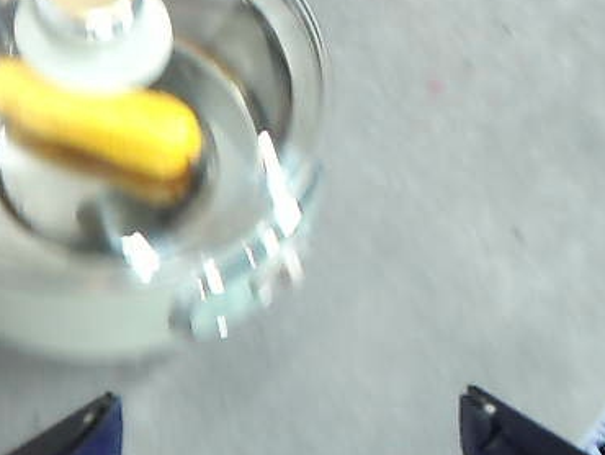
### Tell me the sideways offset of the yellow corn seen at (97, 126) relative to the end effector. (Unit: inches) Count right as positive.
-4.4

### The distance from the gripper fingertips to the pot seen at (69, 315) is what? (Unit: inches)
10.1

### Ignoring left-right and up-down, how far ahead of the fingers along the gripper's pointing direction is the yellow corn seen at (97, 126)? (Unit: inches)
12.2

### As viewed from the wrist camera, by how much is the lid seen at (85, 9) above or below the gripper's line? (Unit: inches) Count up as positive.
2.5

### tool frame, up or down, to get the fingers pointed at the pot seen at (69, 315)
down

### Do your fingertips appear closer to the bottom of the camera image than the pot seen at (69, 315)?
yes

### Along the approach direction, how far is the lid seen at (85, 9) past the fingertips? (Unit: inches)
8.8

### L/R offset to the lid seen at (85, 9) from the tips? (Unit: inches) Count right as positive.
-3.5

